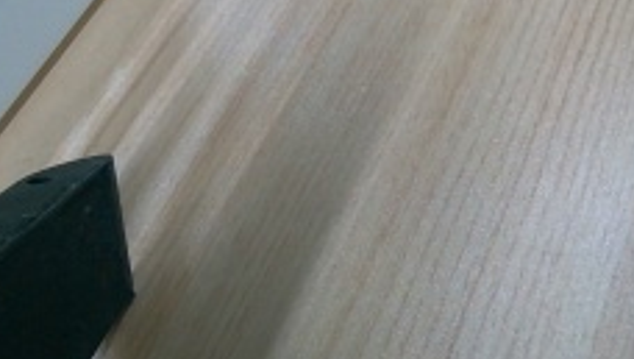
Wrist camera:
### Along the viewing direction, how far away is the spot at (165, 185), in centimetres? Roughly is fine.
Approximately 11cm.

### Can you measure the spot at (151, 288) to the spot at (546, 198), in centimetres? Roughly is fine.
Approximately 7cm.

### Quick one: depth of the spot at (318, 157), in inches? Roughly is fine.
Approximately 4in.

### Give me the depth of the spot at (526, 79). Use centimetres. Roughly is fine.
Approximately 11cm.

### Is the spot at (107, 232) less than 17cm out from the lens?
Yes.

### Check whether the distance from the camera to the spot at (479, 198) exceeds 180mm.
No.

